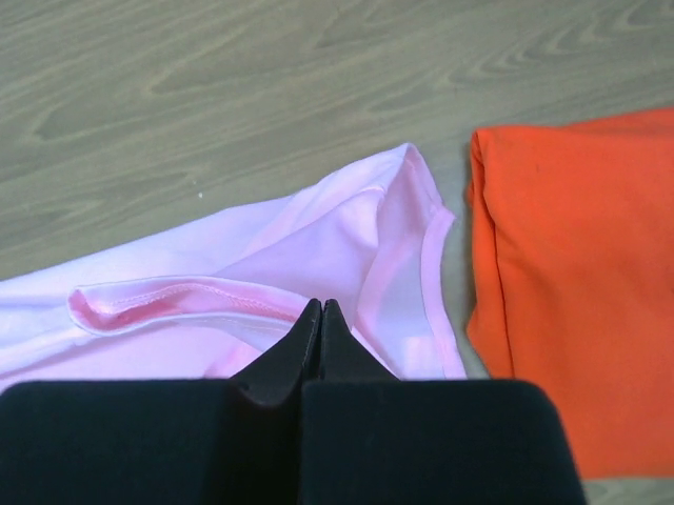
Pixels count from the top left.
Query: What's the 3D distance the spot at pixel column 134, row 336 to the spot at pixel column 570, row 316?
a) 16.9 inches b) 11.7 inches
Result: b
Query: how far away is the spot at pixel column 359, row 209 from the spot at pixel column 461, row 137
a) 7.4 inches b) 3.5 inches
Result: b
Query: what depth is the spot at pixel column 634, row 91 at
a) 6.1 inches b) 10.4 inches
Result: b
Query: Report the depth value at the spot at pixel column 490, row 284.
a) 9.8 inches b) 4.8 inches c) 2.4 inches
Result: a
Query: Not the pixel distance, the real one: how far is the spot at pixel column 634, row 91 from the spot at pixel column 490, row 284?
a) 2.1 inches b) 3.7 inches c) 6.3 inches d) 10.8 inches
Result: c
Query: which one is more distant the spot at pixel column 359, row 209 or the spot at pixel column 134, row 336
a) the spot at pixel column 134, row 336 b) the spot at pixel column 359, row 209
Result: a
